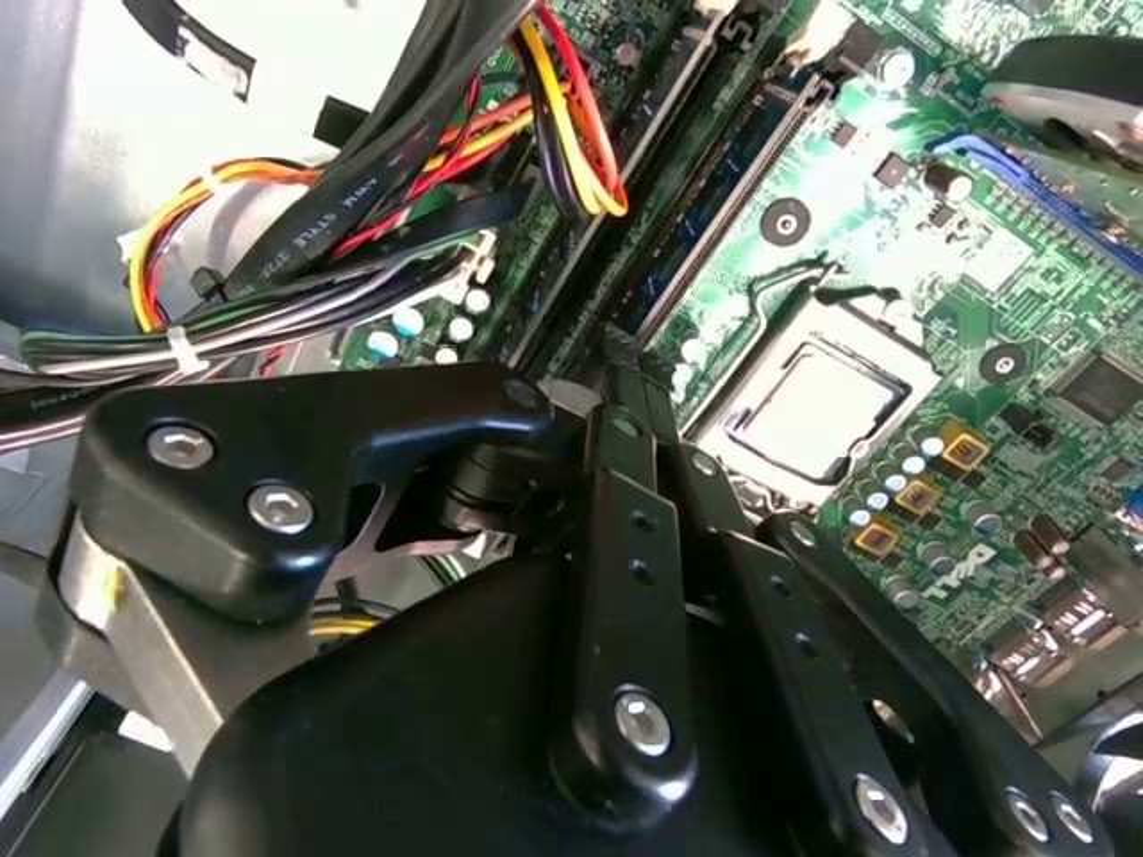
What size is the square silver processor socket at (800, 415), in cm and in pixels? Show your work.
Physical size ~ 5.4 cm
Endpoints: (746, 477), (881, 325)
Size in pixels = sqrt((881 - 746)**2 + (477 - 325)**2) = 203 px
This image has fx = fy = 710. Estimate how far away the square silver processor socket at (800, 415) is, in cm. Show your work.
Depth = focal length * physical size / size in pixels = 710 * 5.4 / 203 = 18.9 cm
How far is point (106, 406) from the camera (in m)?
0.071
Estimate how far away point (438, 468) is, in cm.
10.8
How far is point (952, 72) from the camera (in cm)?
15.1
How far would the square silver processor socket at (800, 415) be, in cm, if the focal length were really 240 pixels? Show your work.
Depth = focal length * physical size / size in pixels = 240 * 5.4 / 203 = 6.4 cm
